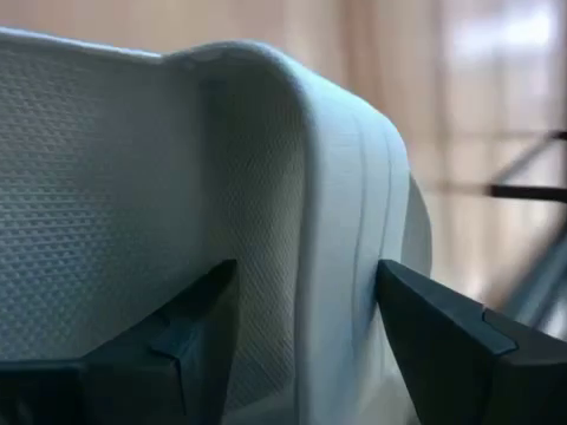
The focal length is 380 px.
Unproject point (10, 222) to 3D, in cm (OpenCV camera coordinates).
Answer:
(-5.6, 0.2, 7.7)

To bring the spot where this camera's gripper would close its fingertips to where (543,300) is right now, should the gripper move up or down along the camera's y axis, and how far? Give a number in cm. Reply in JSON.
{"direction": "down", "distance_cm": 7.0}

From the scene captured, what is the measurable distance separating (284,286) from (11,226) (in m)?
0.071

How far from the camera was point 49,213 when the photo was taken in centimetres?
8.2

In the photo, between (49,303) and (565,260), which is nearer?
(49,303)

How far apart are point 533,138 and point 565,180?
0.146 m

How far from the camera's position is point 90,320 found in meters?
0.090

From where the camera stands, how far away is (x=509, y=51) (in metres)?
0.299

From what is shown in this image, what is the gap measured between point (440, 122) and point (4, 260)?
22.6 cm

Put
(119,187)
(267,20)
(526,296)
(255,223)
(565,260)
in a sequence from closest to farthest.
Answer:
(119,187)
(255,223)
(267,20)
(526,296)
(565,260)

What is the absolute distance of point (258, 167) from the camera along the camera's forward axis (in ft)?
0.358

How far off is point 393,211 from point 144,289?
0.072 meters

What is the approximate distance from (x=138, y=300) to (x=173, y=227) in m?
0.021

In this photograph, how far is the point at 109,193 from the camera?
0.091 meters

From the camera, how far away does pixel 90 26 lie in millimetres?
96

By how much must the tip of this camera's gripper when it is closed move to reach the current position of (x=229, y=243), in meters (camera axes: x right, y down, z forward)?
(-0.026, -0.009, 0.003)

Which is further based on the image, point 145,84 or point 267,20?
point 267,20

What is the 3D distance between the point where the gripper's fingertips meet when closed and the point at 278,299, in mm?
15

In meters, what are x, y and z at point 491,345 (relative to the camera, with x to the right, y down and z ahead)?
(0.034, 0.022, 0.063)

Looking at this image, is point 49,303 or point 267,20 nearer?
point 49,303

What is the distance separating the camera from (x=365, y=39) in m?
0.174

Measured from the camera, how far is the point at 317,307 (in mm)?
85

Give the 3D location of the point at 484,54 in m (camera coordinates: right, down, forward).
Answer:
(0.141, -0.111, 0.267)

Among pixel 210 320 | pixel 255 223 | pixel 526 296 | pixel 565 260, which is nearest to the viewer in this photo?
pixel 210 320

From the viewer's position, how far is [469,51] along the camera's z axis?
249 mm

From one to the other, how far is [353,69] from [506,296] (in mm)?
295

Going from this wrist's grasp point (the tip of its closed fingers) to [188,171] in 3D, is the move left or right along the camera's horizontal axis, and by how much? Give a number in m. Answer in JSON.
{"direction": "left", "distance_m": 0.036}
